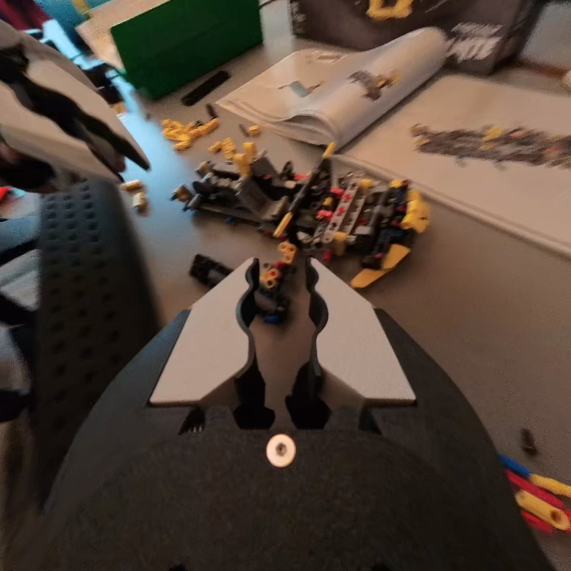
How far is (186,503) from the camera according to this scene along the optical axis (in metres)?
0.043

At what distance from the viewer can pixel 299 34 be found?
461mm

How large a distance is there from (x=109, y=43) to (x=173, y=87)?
17.5 cm

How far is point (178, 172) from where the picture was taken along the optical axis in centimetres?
32.5

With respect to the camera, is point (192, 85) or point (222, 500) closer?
point (222, 500)

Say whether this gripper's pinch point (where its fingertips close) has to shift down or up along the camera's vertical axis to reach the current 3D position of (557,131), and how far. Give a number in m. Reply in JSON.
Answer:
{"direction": "up", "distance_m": 0.131}

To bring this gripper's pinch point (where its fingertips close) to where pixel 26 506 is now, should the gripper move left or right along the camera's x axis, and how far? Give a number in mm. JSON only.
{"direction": "left", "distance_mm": 213}

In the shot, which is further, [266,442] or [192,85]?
[192,85]

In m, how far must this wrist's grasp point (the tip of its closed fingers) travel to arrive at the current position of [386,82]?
0.265

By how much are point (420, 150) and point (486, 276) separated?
0.501 ft

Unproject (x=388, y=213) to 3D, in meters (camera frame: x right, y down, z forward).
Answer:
(0.082, -0.057, 0.191)

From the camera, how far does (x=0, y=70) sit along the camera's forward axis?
6.54 inches

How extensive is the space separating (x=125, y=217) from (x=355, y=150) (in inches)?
11.26

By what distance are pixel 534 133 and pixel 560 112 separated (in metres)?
0.042

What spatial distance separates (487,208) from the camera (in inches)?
8.00

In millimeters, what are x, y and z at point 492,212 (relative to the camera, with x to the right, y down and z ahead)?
(173, -61, 201)

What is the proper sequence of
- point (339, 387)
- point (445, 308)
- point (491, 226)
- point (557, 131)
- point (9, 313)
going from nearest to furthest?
point (339, 387), point (445, 308), point (491, 226), point (557, 131), point (9, 313)

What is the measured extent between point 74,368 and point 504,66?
0.558 m

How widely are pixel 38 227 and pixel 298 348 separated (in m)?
0.343

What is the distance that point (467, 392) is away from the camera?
147mm

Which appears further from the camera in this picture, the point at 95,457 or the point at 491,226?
the point at 491,226

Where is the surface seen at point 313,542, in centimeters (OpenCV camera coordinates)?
(0.5, 4.1, 3.9)

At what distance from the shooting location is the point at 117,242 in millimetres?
253

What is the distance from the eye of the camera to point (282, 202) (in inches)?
8.67

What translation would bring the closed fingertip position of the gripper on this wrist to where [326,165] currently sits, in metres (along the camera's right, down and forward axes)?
(0.039, -0.096, 0.069)

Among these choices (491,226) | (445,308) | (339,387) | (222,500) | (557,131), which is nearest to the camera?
(222,500)

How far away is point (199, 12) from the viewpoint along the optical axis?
1.319 feet
